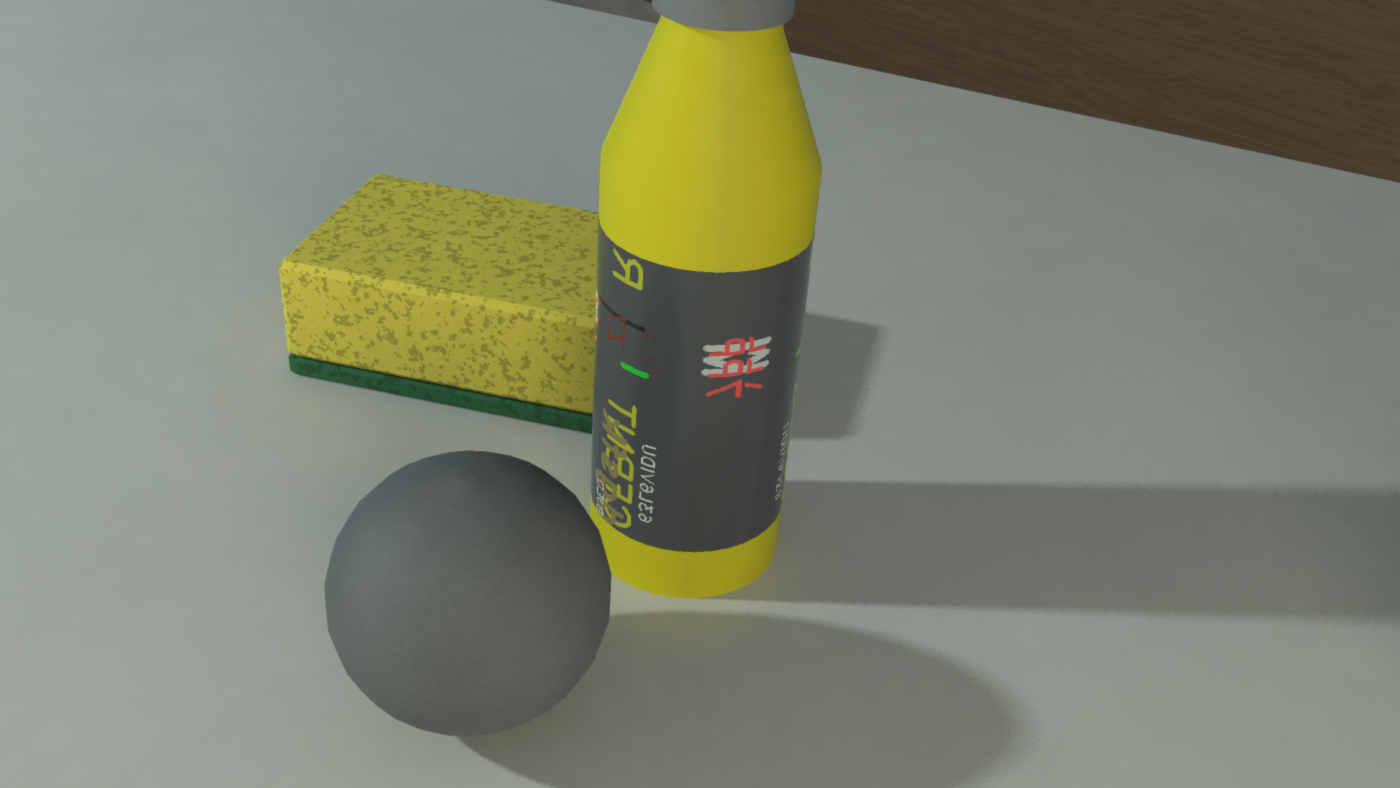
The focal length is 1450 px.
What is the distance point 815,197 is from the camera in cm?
32.0

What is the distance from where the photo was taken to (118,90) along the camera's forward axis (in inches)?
23.73

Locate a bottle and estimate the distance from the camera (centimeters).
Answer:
(701, 299), 31.5 centimeters

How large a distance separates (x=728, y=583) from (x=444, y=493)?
0.313 ft

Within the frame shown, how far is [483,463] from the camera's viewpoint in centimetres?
30.4

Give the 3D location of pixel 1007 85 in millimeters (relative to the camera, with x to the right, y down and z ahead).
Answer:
(623, -625, 2941)

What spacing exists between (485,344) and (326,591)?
0.12 metres

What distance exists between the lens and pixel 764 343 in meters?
0.33

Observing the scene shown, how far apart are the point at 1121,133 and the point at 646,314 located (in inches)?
15.01

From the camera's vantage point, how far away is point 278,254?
1.626 ft

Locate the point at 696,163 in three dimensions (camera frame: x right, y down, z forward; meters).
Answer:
(-0.001, -0.048, 0.302)

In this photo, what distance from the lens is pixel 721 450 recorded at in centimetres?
33.9

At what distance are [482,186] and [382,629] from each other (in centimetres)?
29.2

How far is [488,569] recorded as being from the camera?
0.29 meters

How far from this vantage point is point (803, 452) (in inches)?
16.48

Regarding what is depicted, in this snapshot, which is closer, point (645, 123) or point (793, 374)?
point (645, 123)

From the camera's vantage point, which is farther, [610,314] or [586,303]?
[586,303]
